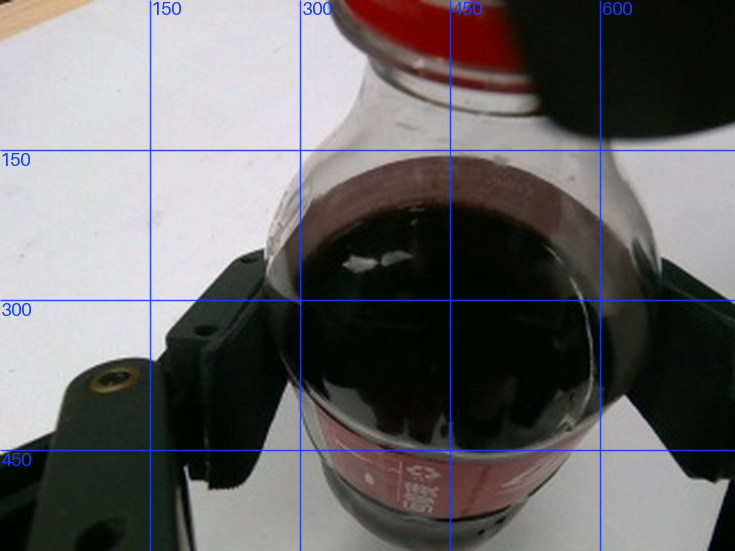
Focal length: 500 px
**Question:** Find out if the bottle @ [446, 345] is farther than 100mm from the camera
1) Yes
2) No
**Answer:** 2

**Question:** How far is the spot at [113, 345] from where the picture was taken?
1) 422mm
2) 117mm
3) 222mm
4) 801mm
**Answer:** 3

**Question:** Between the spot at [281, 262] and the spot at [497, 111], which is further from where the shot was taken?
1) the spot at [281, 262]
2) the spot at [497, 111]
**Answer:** 1

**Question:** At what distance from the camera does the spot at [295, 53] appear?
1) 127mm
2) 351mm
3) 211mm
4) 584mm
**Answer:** 2

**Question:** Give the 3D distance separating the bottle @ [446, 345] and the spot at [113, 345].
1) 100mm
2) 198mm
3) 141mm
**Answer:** 2

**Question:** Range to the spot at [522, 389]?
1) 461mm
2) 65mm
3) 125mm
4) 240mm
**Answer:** 2

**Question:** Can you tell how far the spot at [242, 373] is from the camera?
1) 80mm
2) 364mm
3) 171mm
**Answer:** 1

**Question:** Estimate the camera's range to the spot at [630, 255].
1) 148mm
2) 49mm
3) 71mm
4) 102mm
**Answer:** 3

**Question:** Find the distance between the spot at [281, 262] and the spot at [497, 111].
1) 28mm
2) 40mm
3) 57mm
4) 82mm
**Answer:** 2

